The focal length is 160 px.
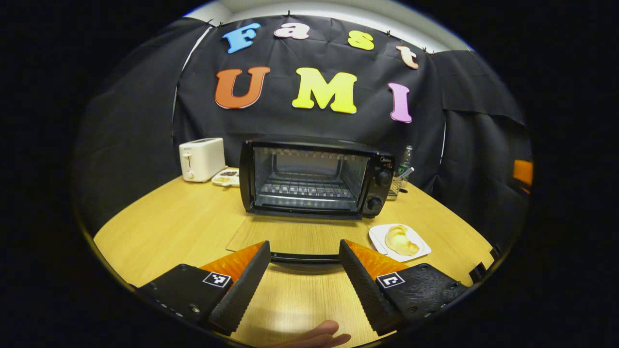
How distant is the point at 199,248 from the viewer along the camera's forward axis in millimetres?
189

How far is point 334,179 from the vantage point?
488mm

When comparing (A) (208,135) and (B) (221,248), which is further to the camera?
(A) (208,135)

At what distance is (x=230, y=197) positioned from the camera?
0.381 meters

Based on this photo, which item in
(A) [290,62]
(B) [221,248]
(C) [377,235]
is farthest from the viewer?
(A) [290,62]

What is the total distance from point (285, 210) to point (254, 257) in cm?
22.3

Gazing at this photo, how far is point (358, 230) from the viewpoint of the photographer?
0.975ft

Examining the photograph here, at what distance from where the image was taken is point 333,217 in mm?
326

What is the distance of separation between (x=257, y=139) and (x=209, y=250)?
0.820 feet

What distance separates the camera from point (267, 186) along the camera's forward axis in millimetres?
386

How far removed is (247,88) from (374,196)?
0.758 m

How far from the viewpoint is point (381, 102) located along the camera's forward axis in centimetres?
68.0

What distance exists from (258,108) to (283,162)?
0.367m

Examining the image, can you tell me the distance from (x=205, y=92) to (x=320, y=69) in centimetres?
61.4

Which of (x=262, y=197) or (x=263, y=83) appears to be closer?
(x=262, y=197)

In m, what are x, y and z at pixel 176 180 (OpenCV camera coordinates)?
(-0.517, 0.022, 0.436)

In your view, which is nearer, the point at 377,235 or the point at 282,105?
the point at 377,235

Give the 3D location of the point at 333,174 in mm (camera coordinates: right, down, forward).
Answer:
(82, 3, 523)

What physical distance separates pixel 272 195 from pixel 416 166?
34.65 inches

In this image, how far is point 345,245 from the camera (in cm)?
12.6

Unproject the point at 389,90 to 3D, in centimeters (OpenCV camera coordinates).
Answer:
(44.4, -52.8, 66.0)

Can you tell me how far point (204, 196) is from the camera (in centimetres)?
36.8

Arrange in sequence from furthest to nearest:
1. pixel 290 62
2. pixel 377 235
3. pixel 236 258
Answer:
pixel 290 62, pixel 377 235, pixel 236 258
